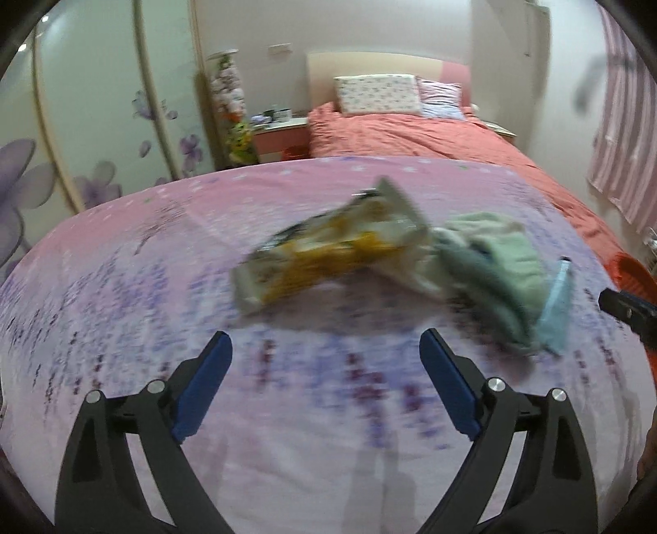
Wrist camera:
**Which is farther from the spot the photo was taken from, the pink flowered tablecloth seen at (122,287) or the spot at pixel (342,355)?**
the pink flowered tablecloth seen at (122,287)

**What's the distance to the spot at pixel (178,357) from the camera position?**
0.154 m

**For the log: distance between the spot at pixel (342,355) and the pink flowered tablecloth seen at (122,287)?**
0.240 m

**How far away from the viewer does the spot at pixel (392,423) sit?**
0.121 m

**Where along the depth axis is the spot at pixel (158,373), counting from the camera?**
0.145 m

